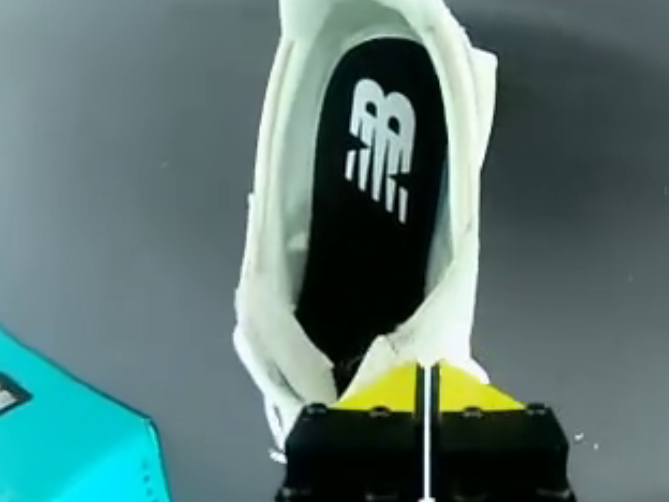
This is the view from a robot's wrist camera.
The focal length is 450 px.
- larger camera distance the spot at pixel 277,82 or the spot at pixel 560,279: the spot at pixel 560,279
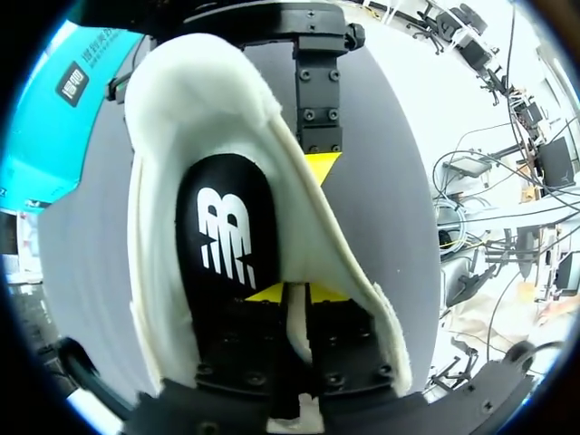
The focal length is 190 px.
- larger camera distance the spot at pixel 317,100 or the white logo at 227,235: the white logo at 227,235
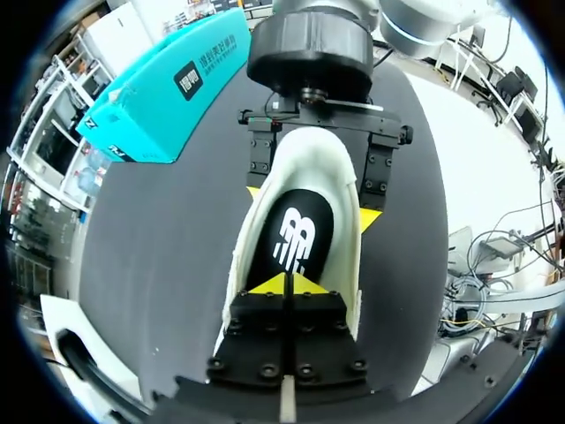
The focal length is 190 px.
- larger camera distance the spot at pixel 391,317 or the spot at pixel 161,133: the spot at pixel 161,133
